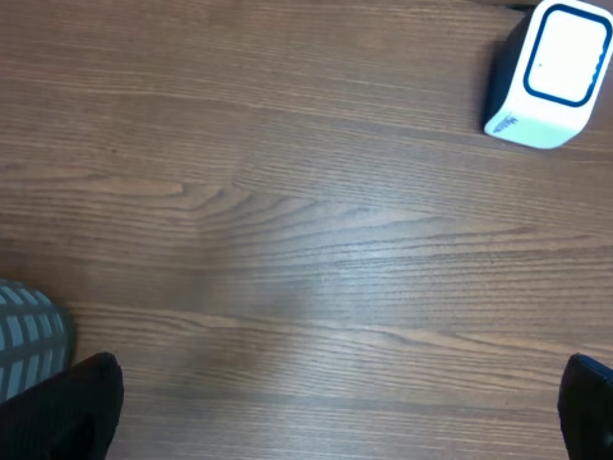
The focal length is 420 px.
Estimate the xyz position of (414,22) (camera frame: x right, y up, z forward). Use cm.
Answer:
(12.2, 23.3, 45.8)

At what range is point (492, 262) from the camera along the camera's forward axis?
43.3 cm

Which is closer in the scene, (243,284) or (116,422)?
(116,422)

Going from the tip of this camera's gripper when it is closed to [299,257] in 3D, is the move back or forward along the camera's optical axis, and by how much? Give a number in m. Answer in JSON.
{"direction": "forward", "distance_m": 0.327}

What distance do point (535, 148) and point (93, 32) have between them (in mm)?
488

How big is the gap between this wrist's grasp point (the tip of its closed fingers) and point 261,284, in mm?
326

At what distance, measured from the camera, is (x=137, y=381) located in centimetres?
40.0

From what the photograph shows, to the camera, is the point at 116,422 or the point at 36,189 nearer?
the point at 116,422

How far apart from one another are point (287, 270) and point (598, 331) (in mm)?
347

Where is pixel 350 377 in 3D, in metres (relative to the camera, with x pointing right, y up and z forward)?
(0.045, -0.148, 0.412)

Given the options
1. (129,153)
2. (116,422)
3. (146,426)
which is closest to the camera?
(116,422)

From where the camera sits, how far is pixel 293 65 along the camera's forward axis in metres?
0.444

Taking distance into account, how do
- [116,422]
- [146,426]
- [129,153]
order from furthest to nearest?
[129,153] → [146,426] → [116,422]

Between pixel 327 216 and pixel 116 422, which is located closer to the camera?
pixel 116 422

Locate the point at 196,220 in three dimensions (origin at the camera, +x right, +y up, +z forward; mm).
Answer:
(-109, 9, 420)

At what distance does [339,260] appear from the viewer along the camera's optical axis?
424 millimetres

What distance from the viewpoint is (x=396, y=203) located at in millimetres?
434

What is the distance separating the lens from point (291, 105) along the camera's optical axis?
1.440 ft

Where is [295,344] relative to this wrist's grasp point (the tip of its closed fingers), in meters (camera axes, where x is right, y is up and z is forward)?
(-0.016, -0.079, 0.317)

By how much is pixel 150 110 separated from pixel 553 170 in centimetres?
44.1

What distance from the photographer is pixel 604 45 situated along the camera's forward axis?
376 millimetres

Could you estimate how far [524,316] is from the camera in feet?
1.405

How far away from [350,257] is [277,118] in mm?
164

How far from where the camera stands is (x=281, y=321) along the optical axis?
1.357ft

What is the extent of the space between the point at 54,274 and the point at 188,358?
15.0 cm

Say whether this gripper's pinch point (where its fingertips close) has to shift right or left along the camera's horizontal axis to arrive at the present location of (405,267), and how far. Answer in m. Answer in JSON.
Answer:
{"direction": "right", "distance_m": 0.098}

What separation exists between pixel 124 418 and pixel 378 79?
42.4 centimetres
